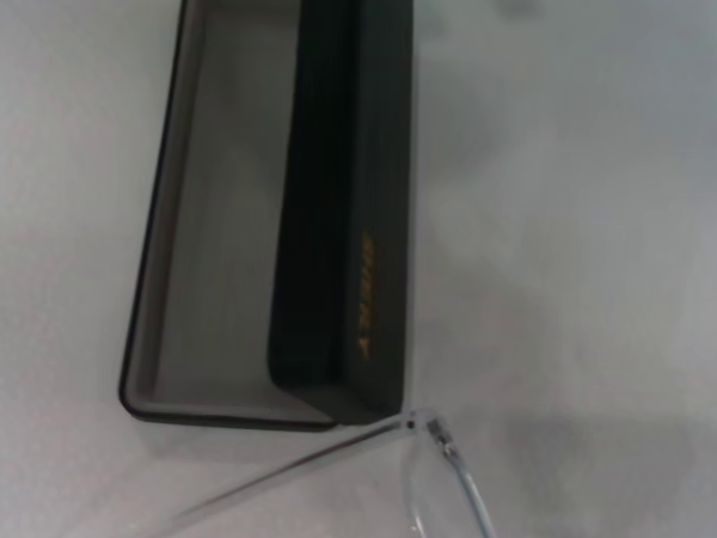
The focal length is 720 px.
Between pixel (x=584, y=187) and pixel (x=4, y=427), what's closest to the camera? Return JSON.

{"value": "pixel (x=4, y=427)"}

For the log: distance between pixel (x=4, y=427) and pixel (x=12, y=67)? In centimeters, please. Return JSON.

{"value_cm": 12.3}

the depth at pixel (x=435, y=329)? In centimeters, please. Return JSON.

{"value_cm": 25.5}

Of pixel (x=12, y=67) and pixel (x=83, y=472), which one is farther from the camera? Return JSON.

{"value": "pixel (x=12, y=67)"}

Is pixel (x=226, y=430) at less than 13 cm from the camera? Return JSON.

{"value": false}

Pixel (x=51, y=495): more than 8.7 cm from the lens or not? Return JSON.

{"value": true}

